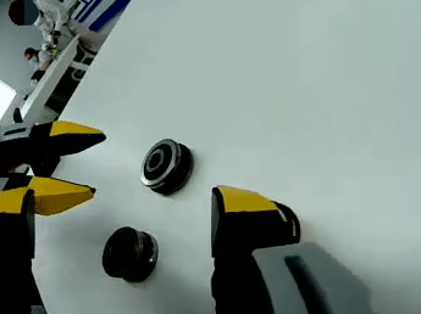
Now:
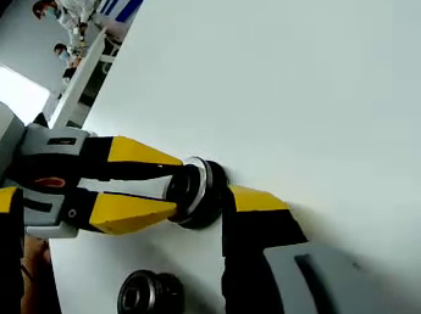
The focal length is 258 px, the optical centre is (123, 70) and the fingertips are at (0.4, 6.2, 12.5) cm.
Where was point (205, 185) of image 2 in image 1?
[175, 159]
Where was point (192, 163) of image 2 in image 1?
[166, 143]
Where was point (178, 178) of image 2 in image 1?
[154, 155]
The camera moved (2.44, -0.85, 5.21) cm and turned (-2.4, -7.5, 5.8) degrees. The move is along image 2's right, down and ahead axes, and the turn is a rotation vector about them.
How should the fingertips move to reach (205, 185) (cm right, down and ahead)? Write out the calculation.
In image 1: (175, 159)
Lens distortion: too large to triangulate
Estimated depth ≈ 12.1 cm
Right of the camera ≈ 4.3 cm
Down from the camera ≈ 6.1 cm
Offset = (right, down, depth) - fingertips = (4.3, 6.1, 12.1) - (0.4, 6.2, 12.5) = (3.9, -0.1, -0.4) cm
Would the fingertips close on that exact spot? maybe
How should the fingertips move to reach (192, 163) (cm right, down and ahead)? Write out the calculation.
In image 1: (166, 143)
Lens distortion: too large to triangulate
Estimated depth ≈ 14.0 cm
Right of the camera ≈ 4.0 cm
Down from the camera ≈ 5.5 cm
Offset = (right, down, depth) - fingertips = (4.0, 5.5, 14.0) - (0.4, 6.2, 12.5) = (3.6, -0.7, 1.5) cm
Would the fingertips close on that exact spot? maybe
